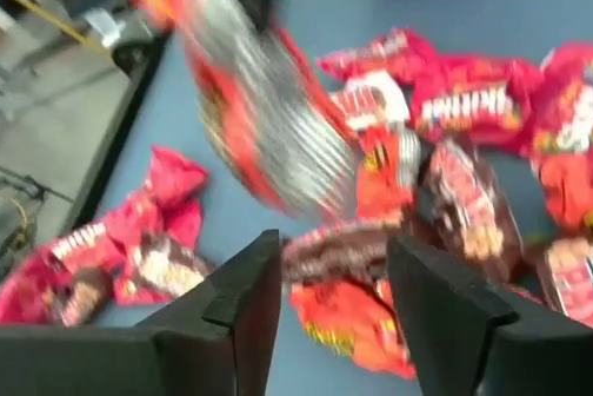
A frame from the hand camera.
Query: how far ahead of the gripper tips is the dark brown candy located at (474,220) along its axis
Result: Depth-wise, along the approach, the dark brown candy located at (474,220) lies in front of the fingers by 5.9 cm.
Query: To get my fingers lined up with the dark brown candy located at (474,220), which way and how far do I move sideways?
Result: Taken left-right from the claw, the dark brown candy located at (474,220) is located 6.8 cm to the right.
